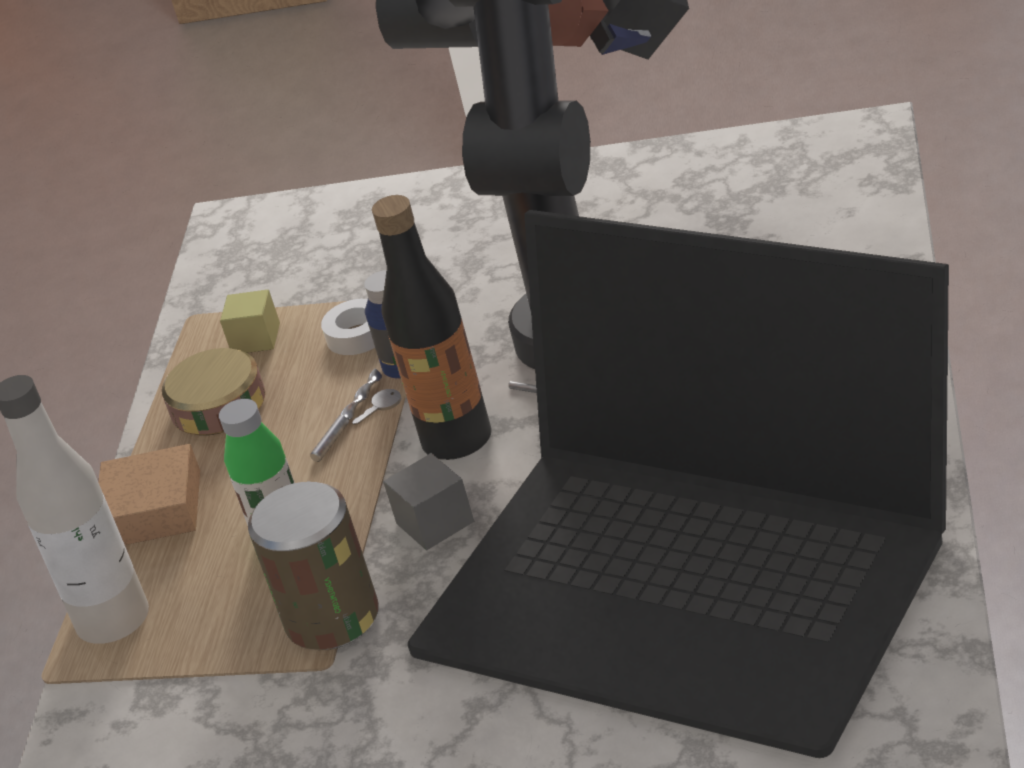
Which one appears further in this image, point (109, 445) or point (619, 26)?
point (109, 445)

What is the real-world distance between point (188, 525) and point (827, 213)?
0.631m

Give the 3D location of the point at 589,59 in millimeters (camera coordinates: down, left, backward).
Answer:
(-601, -143, -4164)

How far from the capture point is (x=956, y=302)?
3.363 meters

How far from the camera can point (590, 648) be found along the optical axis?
63.55 inches

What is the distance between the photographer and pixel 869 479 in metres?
1.649

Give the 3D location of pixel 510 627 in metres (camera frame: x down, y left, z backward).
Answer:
(0.178, 0.001, -1.649)

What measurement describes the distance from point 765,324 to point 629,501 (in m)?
0.186

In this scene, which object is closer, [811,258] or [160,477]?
[811,258]

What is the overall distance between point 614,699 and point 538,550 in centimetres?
17.3

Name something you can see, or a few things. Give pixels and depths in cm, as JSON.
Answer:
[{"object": "bottle", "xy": [71, 522], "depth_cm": 167.0}]

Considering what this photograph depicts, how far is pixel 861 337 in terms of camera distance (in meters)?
1.607

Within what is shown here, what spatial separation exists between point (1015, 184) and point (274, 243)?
1.760 metres

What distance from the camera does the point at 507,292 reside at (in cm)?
200.9

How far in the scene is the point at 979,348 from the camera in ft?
10.717

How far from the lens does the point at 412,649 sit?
1.654 metres

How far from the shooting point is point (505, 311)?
1.986m

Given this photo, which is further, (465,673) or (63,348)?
(63,348)
